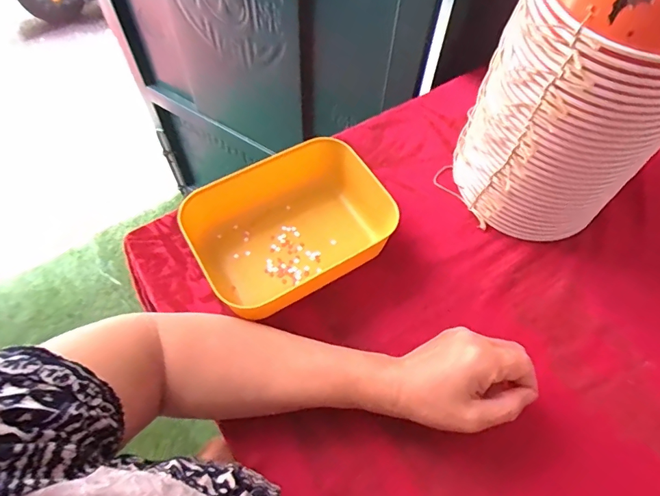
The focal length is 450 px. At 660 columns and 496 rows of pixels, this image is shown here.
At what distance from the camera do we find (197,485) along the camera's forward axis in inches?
10.42

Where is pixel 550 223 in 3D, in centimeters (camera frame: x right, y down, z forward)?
(22.9, -2.5, 46.8)

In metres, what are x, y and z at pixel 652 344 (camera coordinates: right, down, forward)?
(0.316, 0.095, 0.440)

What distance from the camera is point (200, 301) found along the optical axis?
1.452 feet

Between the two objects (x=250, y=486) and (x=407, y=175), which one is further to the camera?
(x=407, y=175)

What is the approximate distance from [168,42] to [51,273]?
88.1 centimetres

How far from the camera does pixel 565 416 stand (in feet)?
1.316

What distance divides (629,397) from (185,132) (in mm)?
1216

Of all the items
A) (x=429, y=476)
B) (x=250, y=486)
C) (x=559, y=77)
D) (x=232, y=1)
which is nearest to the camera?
(x=250, y=486)

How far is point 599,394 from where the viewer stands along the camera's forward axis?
0.413 meters

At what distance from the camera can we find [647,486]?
378 millimetres

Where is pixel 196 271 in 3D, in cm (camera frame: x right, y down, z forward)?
(-13.8, 2.4, 46.5)

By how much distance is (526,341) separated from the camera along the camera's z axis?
43.6 centimetres

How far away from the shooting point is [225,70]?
0.928 metres

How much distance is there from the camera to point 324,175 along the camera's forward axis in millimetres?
501

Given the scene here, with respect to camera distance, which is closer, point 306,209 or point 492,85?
point 492,85

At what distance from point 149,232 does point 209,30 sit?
531 millimetres

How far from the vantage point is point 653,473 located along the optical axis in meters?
0.383

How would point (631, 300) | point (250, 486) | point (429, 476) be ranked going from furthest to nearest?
point (631, 300)
point (429, 476)
point (250, 486)

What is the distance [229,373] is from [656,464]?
37.1 cm

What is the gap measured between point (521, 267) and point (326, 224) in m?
0.214

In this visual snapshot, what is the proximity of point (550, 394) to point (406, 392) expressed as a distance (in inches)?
6.10

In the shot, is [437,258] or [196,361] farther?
[437,258]
